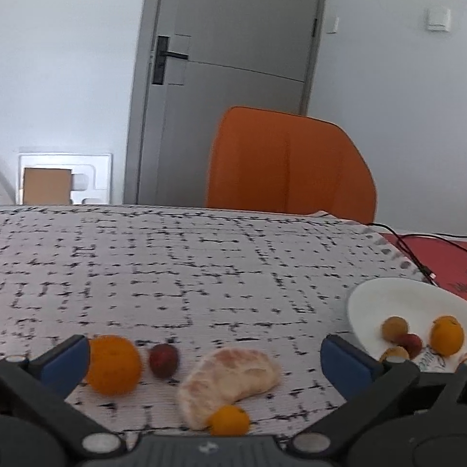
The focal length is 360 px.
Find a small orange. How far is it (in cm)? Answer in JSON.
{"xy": [229, 420], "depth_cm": 20.0}
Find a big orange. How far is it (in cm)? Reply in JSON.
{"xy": [113, 365], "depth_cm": 21.7}
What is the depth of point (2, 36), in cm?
122.9
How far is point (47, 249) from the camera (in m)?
0.384
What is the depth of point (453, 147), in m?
0.868
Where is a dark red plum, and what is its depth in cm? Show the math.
Pixel: (164, 360)
Edge pixels: (148, 361), (180, 361)
Size in the image = 180 - 148 = 32 px
Physical size ≈ 2.3 cm
Depth = focal length * physical size / size in the image = 360 * 2.3 / 32 = 25.9 cm
